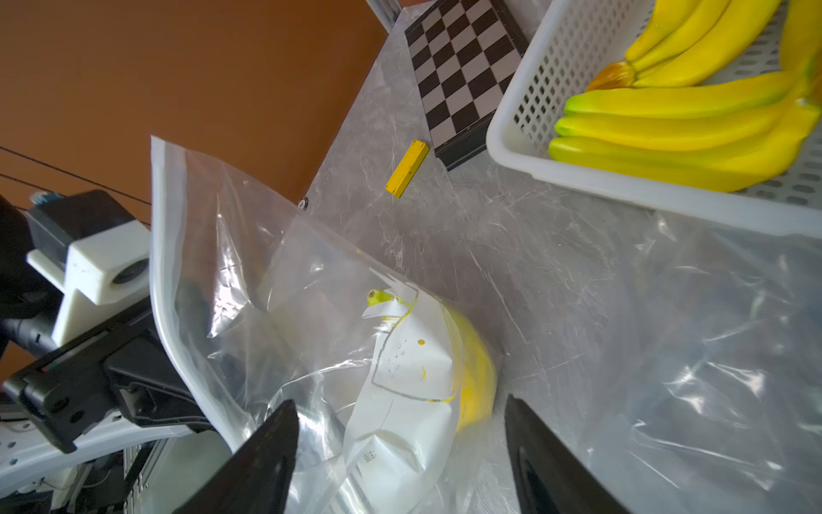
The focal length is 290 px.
**If a level laser beam moves downward across the image from its top, which of the banana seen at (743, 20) or the small yellow block seen at (403, 174) does it cross first?**
the banana

**Which way would a fan aimed from the small yellow block seen at (403, 174) at the banana push the air, left or right as seen by the camera?**
right

**Switching sharp focus from the banana to the small yellow block seen at (403, 174), should the focus distance move nearer or farther?**
farther

**Turned upside down by a half turn, would the image show the banana in its right half?**
no

**If the camera may only move in a straight line, which of the small yellow block seen at (403, 174) or the banana is the longer trip to bump?**
the small yellow block

**Looking from the bottom of the picture upward, is the small yellow block seen at (403, 174) seen earlier than the banana?**
yes

